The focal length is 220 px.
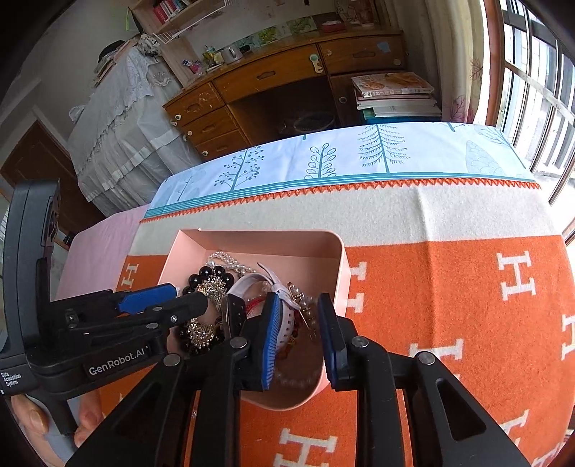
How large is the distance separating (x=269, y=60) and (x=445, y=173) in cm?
86.9

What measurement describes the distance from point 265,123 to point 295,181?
1.115 m

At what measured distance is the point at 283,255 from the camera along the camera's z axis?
0.212 m

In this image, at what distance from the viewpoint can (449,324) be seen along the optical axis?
0.438 feet

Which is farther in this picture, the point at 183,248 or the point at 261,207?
the point at 261,207

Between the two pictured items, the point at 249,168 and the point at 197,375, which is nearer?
the point at 197,375

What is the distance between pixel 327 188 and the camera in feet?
0.777

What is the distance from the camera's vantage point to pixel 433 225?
175 mm

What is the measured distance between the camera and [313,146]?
11.39 inches

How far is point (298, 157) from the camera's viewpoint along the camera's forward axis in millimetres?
285

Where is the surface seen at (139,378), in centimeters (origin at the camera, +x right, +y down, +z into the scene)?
(-21.1, 17.6, 19.9)

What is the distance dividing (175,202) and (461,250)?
421 mm

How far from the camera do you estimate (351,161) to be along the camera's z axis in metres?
0.250

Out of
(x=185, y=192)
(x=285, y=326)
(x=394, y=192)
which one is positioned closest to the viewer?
(x=285, y=326)

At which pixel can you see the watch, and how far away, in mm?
[251,283], 186 mm

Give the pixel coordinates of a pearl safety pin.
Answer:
[300, 300]

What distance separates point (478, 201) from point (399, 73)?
27.86 inches

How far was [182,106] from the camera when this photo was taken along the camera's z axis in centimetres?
85.0

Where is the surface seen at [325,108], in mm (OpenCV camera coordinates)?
(166, -825, 1121)

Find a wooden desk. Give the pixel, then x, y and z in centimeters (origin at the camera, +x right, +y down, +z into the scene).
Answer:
[287, 83], at (-4.1, -70.4, 75.4)
